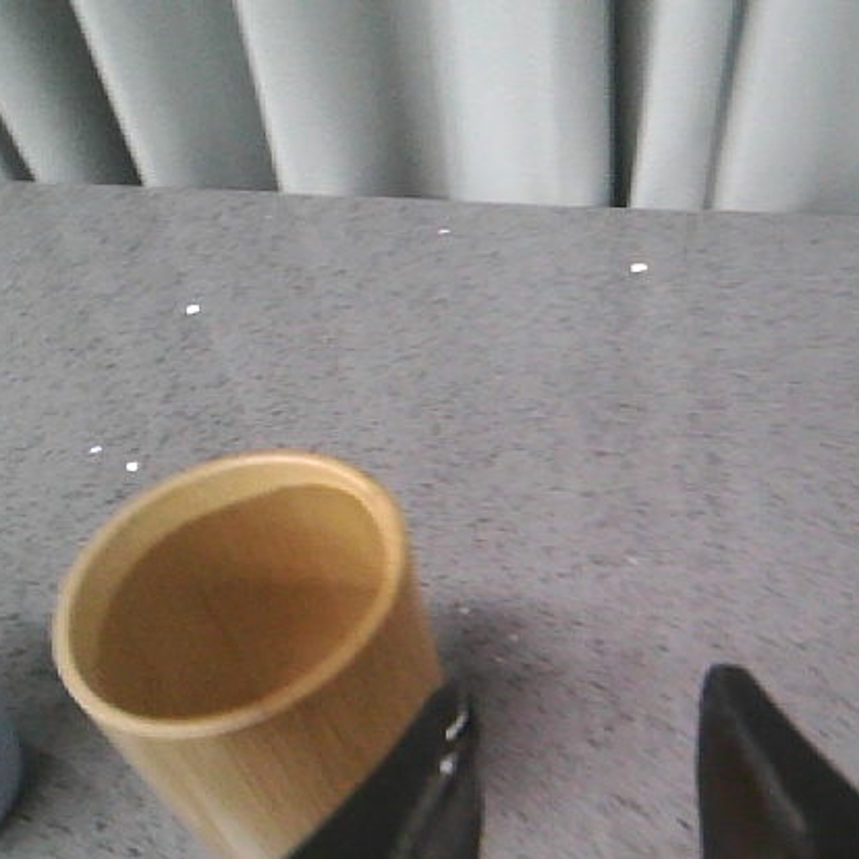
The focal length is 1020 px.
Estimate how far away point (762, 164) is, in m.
0.526
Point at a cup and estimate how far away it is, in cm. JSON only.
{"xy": [243, 642], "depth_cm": 29.8}
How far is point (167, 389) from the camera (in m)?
0.470
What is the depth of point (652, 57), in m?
0.496
